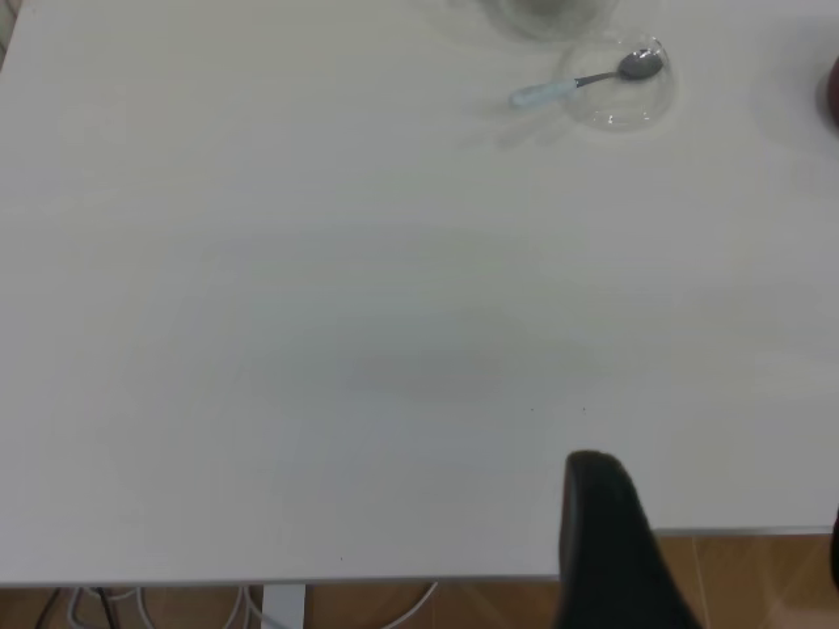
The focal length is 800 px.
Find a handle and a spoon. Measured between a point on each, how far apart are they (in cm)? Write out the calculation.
Handle: at (538, 95), depth ≈ 59.4 cm
Spoon: at (643, 64), depth ≈ 60.5 cm
Offset across the image ≈ 8.4 cm
Depth offset = 60.5 - 59.4 = 1.1 cm
Total distance = √(offset across the image² + depth offset²) = √(8.4² + 1.1²) = 8.5 cm
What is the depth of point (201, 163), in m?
0.570
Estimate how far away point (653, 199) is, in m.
0.558
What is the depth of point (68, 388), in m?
0.497
